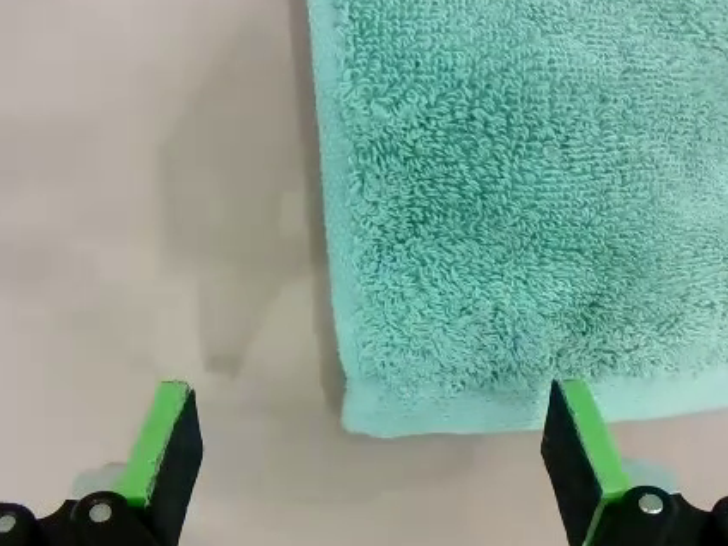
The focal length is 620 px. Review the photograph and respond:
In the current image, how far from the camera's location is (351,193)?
140mm

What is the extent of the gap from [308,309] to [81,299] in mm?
61

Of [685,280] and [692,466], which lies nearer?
[685,280]

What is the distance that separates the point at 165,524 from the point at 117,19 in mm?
107

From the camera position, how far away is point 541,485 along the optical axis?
0.577 ft

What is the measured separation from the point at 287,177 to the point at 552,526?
13.7 cm

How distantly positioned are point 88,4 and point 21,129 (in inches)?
1.42

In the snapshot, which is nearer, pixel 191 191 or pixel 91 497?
pixel 91 497

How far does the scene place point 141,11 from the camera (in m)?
0.124

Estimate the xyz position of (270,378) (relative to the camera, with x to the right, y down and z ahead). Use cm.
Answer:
(-2.4, 2.8, 16.1)

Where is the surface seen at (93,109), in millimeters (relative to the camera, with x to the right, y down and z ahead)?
(-64, -38, 133)

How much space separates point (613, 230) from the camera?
142 millimetres

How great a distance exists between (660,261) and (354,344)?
0.080m

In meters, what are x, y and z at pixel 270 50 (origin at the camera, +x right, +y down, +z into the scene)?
(-0.020, -0.048, 0.128)

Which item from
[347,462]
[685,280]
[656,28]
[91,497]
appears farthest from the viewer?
[347,462]

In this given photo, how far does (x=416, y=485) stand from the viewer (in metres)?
0.176

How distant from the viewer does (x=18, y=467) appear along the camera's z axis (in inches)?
7.08

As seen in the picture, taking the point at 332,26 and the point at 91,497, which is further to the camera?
the point at 332,26

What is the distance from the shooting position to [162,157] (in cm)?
13.8

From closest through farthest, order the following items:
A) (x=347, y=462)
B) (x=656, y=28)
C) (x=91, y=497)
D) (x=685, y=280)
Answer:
(x=91, y=497), (x=656, y=28), (x=685, y=280), (x=347, y=462)

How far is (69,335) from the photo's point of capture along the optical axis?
15.8 cm

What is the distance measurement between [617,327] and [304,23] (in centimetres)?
10.8

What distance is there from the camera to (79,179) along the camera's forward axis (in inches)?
5.51
